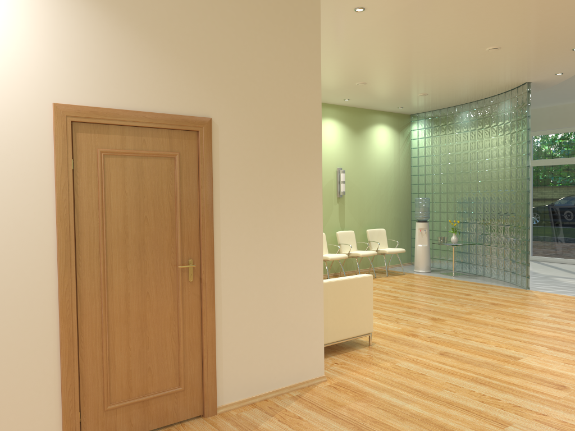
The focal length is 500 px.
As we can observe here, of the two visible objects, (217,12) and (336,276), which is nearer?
(217,12)

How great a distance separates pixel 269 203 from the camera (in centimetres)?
383

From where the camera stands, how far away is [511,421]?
135 inches

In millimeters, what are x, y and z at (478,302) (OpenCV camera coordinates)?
(2761, 1256, 7212)

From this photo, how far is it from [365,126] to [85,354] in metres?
8.17

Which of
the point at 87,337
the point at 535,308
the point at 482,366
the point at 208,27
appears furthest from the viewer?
the point at 535,308

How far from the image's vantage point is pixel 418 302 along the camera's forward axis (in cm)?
726

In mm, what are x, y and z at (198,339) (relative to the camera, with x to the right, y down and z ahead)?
(-626, 871, 3503)

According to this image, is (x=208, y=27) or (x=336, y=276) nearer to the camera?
(x=208, y=27)

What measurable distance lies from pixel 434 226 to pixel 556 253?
3.07 meters

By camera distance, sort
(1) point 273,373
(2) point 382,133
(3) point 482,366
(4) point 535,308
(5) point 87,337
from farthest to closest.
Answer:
(2) point 382,133 → (4) point 535,308 → (3) point 482,366 → (1) point 273,373 → (5) point 87,337

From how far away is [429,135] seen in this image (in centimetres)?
1065

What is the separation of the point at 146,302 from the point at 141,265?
0.80 feet

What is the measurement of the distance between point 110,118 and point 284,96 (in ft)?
4.55

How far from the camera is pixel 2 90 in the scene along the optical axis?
2.74m

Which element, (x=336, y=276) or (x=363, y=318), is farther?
(x=336, y=276)

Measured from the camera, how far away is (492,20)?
5.13m

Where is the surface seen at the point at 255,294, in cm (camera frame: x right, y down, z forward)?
(-24, 60, 377)

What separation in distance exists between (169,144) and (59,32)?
913 mm

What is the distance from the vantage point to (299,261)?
402 centimetres

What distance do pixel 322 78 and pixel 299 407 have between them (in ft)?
17.2

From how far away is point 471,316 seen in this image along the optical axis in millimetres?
6353

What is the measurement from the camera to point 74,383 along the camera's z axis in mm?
2988
